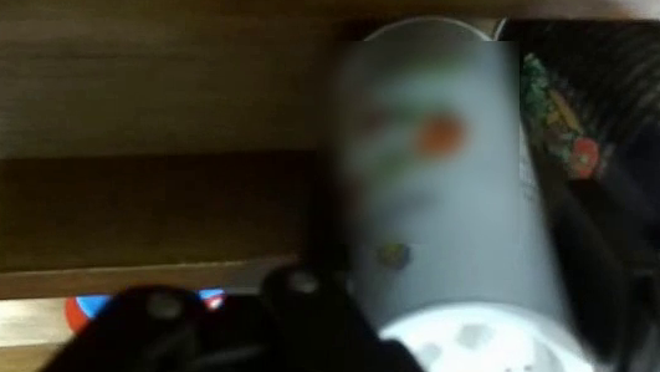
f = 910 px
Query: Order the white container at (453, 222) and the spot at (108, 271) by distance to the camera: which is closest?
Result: white container at (453, 222)
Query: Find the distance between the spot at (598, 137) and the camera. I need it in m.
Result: 0.190
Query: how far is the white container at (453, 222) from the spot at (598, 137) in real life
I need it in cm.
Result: 5.0
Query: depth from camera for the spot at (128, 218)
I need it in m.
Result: 0.220
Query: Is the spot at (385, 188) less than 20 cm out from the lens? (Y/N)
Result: Y
